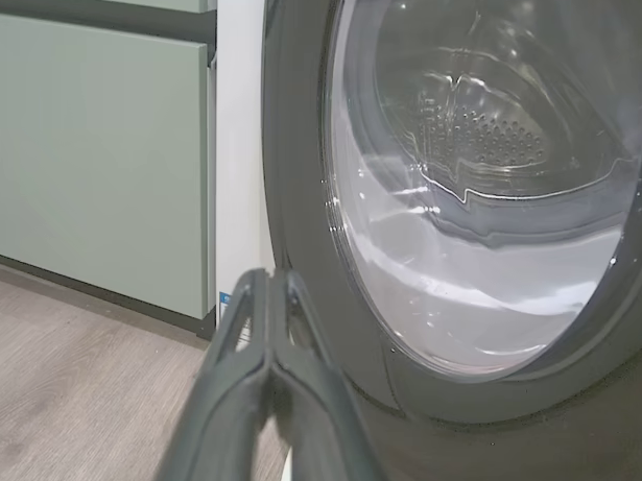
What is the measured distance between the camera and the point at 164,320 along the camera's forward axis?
876 mm

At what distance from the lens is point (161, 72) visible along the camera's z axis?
54.9cm

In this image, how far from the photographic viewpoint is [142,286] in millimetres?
754

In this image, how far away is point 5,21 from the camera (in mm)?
578

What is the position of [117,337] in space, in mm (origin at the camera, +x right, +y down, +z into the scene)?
(-342, 163, 845)

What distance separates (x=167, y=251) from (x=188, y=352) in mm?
211

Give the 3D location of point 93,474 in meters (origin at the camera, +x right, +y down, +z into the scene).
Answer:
(-0.288, 0.297, 0.638)

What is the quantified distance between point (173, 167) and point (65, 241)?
10.52 inches

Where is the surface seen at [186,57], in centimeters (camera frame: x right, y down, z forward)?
(-14.4, -19.4, 53.1)

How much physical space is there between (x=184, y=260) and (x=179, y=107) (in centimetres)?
22.0

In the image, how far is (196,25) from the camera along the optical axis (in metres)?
0.51

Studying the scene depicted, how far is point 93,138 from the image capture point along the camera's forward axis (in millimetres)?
630

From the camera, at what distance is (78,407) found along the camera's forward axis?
0.72m

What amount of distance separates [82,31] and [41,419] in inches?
20.57

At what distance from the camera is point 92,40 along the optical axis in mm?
555

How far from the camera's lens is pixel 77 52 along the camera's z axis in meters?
0.57
